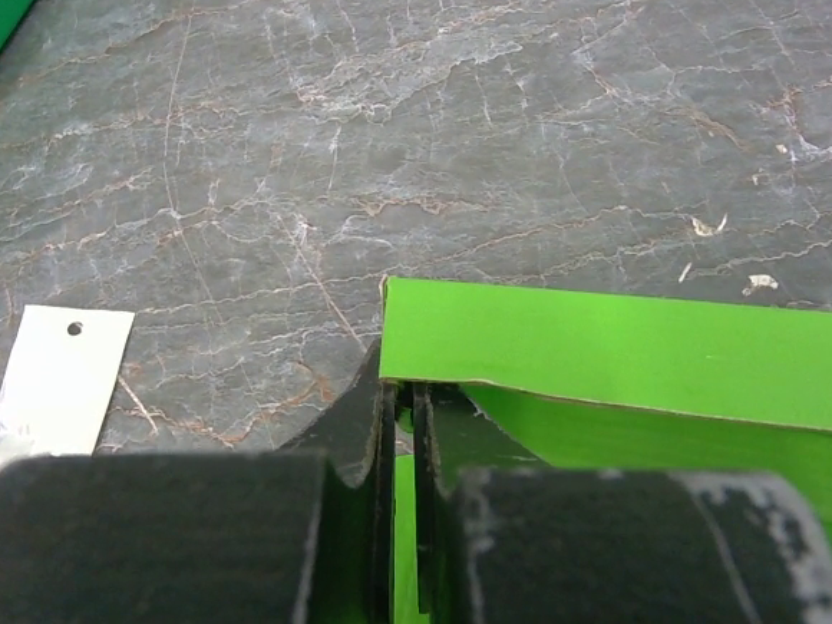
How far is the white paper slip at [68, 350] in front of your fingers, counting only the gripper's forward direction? Roughly 0.037 metres
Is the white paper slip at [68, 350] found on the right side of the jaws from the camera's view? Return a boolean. False
